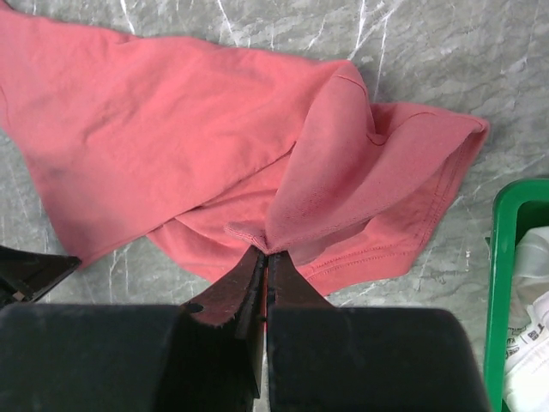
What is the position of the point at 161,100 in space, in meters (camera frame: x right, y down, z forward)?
(-0.122, -0.105, 0.342)

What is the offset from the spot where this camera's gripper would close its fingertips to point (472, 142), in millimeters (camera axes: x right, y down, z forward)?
(136, -61, 80)

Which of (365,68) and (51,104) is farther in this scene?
(51,104)

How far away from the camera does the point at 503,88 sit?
0.793ft

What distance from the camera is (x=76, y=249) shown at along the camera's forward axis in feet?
1.500

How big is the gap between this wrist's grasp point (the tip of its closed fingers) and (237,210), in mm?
187

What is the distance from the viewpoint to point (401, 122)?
0.779ft

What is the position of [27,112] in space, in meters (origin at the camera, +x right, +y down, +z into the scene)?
(-0.324, -0.116, 0.425)

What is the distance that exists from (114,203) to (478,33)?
0.394 meters

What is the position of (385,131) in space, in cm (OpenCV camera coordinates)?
(7.8, -5.4, 25.1)

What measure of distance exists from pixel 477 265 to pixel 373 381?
0.937 ft

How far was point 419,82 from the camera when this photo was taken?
262 millimetres

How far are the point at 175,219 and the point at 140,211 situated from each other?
5.0 centimetres

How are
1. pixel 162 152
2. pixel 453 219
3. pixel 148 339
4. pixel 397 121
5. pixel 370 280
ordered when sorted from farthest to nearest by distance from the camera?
1. pixel 162 152
2. pixel 370 280
3. pixel 453 219
4. pixel 397 121
5. pixel 148 339

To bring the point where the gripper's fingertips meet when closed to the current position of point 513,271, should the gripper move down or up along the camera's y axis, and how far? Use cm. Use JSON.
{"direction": "down", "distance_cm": 2.7}

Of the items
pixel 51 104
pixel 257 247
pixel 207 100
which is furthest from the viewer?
pixel 51 104

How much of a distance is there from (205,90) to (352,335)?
321 mm

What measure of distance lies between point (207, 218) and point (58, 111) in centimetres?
23.8

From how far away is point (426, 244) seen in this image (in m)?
0.283

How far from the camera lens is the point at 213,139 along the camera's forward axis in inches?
12.96

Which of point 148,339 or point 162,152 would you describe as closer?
point 148,339

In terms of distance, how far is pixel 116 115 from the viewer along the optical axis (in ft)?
1.204

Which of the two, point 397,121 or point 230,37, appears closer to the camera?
point 397,121

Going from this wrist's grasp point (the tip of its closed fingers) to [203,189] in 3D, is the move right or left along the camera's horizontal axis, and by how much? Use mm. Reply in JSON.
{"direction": "left", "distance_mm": 73}

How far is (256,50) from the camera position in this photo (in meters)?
0.302

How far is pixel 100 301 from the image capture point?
0.463m

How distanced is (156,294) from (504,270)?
36.8 centimetres
